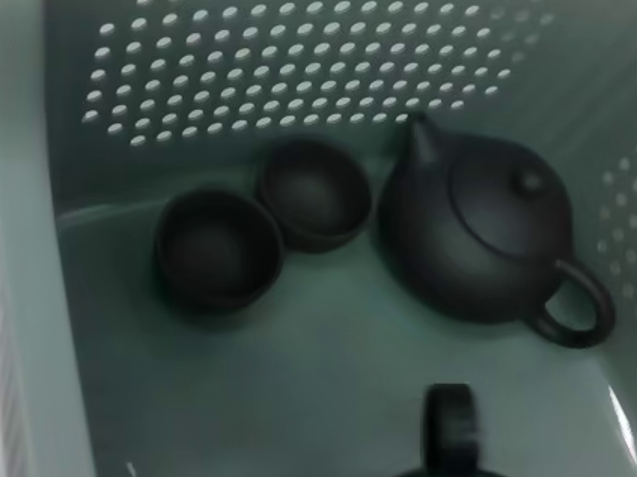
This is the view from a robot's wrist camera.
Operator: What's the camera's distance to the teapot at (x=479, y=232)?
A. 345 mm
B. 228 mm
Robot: A
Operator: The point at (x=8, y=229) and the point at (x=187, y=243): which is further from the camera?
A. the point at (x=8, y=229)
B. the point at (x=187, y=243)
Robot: B
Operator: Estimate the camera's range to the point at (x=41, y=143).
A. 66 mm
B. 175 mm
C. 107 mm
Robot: B
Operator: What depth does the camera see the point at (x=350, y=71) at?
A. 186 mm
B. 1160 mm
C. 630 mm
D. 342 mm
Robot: D
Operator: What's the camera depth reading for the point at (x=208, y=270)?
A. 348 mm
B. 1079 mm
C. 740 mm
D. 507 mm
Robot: A
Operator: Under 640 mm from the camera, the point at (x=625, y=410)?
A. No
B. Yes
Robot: B
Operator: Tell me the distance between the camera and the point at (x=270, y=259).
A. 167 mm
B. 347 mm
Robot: B
